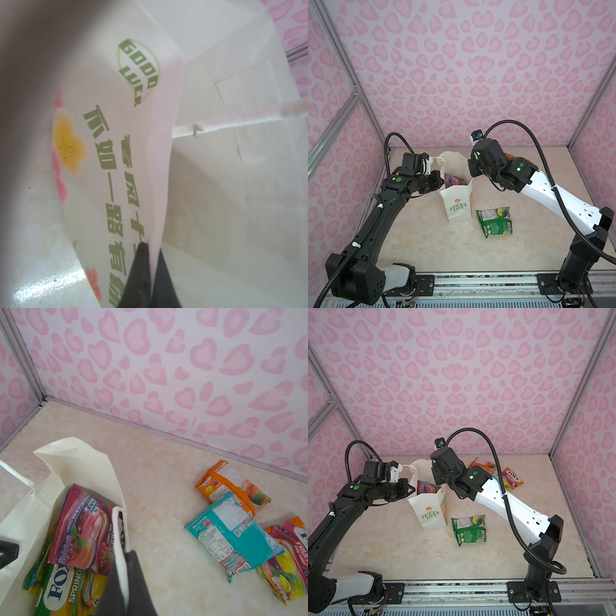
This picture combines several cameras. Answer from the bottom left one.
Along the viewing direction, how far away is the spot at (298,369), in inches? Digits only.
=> 15.7
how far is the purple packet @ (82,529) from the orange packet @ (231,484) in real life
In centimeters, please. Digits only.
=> 39.1
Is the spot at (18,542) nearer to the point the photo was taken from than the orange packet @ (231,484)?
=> yes
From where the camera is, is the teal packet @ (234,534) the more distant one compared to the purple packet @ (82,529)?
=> yes
